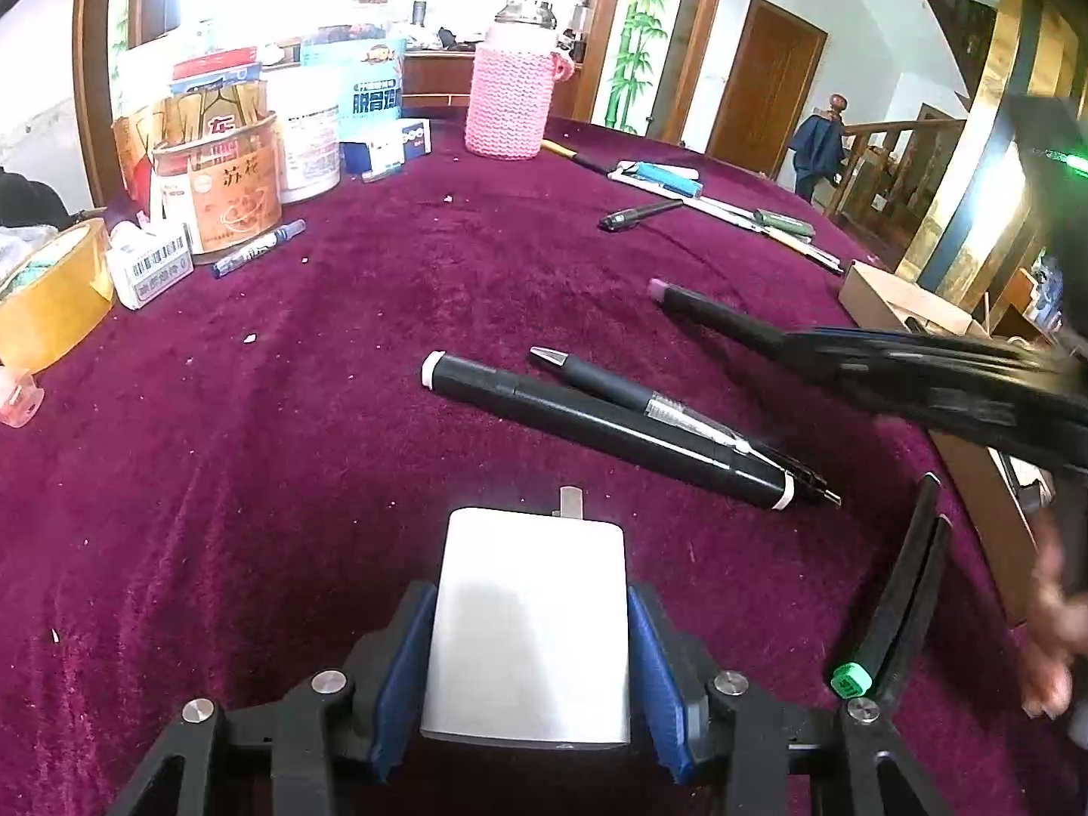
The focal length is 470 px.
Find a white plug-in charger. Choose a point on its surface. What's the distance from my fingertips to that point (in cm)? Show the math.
Where the fingertips would meet: at (529, 593), depth ≈ 13.1 cm
White plug-in charger: at (530, 626), depth ≈ 10.0 cm
Ahead = object depth - fingertip depth = 10.0 - 13.1 = -3.1 cm
Right of the fingertips ≈ 0.0 cm
Down from the fingertips ≈ 0.0 cm
Total distance = sqrt(ahead^2 + right^2 + down^2) = sqrt((-3.1)^2 + 0.0^2 + 0.0^2) = 3.1 cm
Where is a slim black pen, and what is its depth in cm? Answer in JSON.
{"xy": [677, 418], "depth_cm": 17.4}
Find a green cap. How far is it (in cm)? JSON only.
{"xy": [851, 680], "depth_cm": 11.2}
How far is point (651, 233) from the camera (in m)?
0.309
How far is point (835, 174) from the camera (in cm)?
210.7
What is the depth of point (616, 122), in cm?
103.7
